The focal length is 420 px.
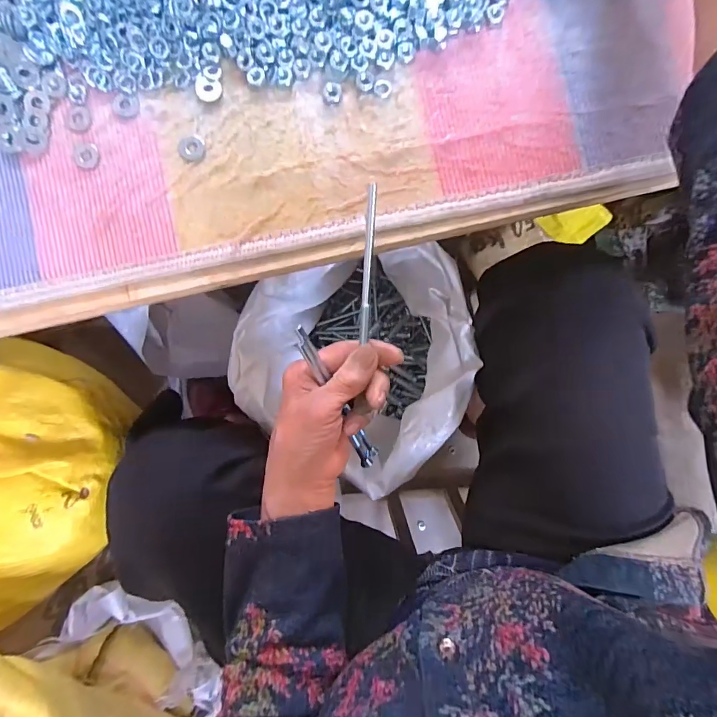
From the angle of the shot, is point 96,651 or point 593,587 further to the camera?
point 96,651

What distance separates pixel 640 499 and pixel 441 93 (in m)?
0.37

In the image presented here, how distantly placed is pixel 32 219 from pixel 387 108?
10.94 inches

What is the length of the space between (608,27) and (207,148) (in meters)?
0.32

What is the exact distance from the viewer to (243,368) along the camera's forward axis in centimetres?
42.3

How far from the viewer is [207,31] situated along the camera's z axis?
0.31 m

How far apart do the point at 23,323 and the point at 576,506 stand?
48.1 cm

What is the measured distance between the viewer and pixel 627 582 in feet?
1.16

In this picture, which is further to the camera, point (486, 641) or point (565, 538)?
point (565, 538)

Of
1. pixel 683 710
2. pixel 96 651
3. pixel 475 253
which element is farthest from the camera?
pixel 475 253

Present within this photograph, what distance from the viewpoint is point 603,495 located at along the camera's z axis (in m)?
0.37

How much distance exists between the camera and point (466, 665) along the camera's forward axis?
0.804ft

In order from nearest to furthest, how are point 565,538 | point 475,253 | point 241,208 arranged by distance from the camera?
point 241,208
point 565,538
point 475,253

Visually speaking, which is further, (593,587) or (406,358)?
(406,358)

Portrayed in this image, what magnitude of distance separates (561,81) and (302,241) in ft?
0.76

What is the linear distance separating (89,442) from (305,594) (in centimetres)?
26.1

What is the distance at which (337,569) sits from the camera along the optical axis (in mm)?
352

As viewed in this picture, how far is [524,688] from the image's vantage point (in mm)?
210

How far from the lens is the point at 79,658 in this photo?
1.484ft

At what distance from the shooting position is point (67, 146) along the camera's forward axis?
1.044 ft

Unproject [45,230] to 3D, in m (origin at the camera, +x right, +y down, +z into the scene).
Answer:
(-0.232, -0.095, 0.312)

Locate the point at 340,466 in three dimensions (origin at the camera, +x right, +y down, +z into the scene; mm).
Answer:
(-15, 85, 334)

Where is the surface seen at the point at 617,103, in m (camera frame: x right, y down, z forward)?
(0.195, -0.193, 0.318)
